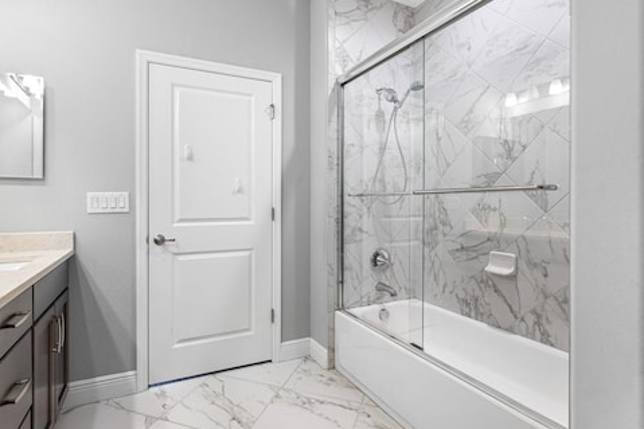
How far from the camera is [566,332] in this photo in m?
1.87

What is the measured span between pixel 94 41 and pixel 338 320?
2195 millimetres

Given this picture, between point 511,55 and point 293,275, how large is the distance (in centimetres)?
189

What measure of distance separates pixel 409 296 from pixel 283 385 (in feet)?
3.09

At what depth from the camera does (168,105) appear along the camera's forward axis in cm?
209

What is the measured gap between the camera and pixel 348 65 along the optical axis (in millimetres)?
2454

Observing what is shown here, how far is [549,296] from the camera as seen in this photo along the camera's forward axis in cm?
191

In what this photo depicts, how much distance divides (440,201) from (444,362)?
103 centimetres

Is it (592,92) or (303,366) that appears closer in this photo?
(592,92)

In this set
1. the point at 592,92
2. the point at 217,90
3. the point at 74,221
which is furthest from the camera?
the point at 217,90

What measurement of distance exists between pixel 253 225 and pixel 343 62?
1.27 metres

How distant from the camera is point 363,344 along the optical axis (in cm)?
211

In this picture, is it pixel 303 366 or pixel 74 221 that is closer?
pixel 74 221

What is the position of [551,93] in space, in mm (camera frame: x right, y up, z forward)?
(1165, 620, 1877)

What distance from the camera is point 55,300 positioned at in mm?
1577

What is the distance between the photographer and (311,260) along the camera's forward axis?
2.58 meters

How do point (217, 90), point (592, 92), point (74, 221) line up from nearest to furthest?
point (592, 92), point (74, 221), point (217, 90)

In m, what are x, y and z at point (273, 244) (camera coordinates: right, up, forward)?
(-0.34, -0.20, 2.44)

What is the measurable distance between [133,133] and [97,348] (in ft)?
4.04

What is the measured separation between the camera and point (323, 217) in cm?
245

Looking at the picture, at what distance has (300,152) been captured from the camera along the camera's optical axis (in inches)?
99.3

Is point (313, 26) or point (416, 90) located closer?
point (416, 90)

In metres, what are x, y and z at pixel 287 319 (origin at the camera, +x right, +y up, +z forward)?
(-0.25, -0.73, 2.52)
